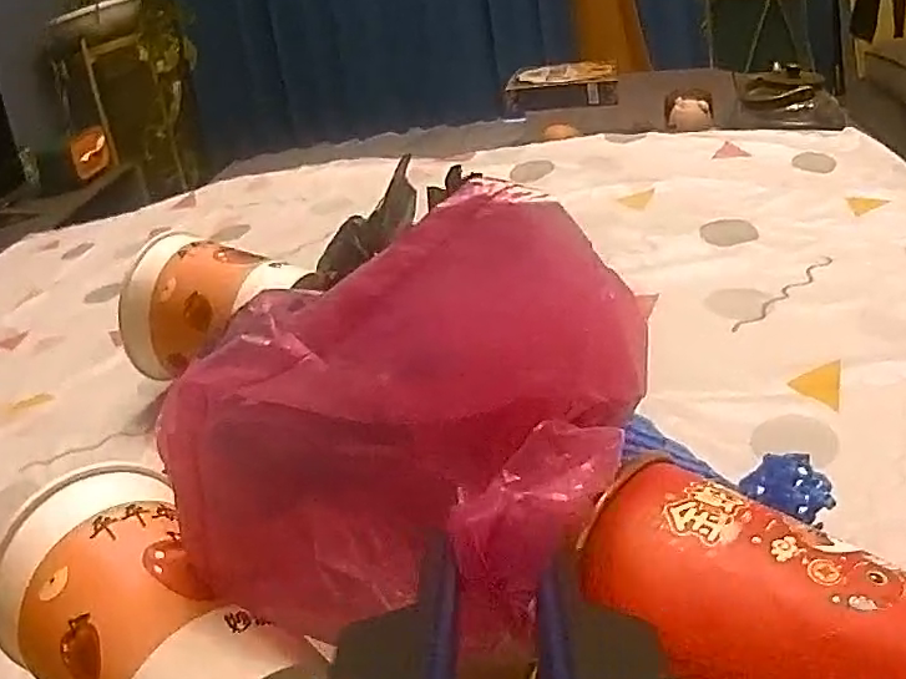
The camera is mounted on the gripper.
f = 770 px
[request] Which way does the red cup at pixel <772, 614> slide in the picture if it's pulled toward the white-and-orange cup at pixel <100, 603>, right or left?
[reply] left
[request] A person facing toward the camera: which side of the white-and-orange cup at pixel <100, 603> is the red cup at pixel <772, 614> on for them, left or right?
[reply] left
